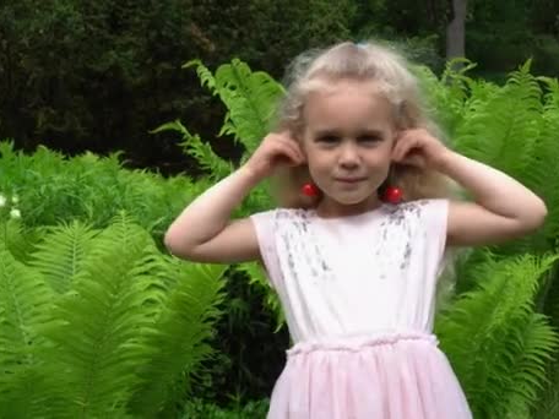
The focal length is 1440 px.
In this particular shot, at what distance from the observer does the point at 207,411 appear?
5.40 m

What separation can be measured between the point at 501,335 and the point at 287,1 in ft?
63.3

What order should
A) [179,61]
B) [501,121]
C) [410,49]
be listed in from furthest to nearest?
[179,61] → [501,121] → [410,49]

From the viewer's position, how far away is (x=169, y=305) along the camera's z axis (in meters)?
3.94

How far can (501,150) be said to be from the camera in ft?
17.2

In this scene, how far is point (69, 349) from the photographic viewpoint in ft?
12.1

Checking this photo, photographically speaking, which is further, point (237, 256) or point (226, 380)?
point (226, 380)

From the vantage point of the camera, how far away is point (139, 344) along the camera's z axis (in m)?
3.86

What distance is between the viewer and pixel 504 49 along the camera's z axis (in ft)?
112

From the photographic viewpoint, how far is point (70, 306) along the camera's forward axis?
3.58 metres

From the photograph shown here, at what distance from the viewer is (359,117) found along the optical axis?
2858mm

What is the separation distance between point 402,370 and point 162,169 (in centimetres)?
1945

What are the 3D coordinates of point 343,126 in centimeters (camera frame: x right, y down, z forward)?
(13, -16, 286)

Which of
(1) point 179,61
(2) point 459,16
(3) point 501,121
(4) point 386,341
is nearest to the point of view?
(4) point 386,341

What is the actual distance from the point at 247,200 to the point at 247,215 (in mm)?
71

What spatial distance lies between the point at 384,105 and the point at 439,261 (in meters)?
0.34

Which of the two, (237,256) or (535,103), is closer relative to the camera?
(237,256)

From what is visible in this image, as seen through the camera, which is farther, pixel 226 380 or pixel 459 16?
pixel 459 16

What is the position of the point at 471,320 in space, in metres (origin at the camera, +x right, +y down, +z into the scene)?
(0.57, 0.33, 4.28)

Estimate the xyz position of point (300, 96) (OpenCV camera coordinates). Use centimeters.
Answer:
(4, -23, 296)

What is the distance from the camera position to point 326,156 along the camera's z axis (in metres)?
2.85

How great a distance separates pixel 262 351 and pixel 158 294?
5.90 feet

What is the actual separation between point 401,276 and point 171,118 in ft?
65.4
